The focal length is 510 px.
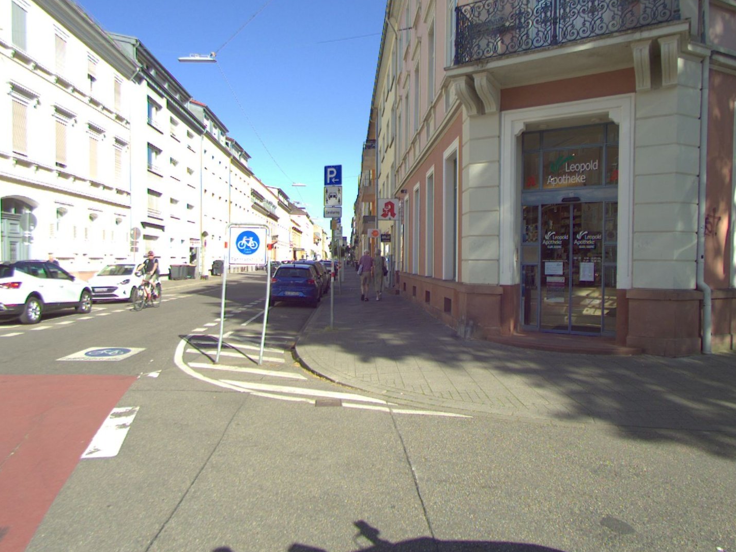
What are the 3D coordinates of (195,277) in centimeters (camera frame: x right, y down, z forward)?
(-1264, 13, 3758)

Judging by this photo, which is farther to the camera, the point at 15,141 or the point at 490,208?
the point at 15,141

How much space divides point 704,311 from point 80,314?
48.2ft

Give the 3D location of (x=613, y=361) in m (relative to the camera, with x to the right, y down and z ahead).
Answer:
(3.33, 1.11, 7.00)

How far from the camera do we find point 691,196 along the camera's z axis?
24.0 ft

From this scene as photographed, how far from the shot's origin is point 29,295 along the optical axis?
12.5m

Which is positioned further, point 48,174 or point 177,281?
point 177,281

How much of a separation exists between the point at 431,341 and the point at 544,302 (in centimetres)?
325

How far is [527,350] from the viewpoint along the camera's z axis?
306 inches

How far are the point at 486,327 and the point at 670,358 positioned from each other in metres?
2.69

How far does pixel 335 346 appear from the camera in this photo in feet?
28.7

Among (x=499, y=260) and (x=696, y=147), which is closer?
(x=696, y=147)

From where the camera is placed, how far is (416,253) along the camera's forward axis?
1678 centimetres

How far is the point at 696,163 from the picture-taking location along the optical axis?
24.1 ft

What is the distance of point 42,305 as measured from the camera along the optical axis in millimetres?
12943

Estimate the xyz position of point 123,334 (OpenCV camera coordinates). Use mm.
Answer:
(-4996, 1143, 10477)

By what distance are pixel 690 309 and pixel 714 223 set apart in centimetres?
136

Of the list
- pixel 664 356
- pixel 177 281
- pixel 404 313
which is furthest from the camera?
pixel 177 281

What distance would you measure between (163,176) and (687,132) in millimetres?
32415

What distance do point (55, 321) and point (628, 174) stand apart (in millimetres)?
12944

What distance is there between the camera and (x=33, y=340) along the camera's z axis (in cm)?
968

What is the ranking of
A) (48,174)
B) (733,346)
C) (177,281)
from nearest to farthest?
(733,346) → (48,174) → (177,281)

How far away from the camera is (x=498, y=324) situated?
8.59 meters
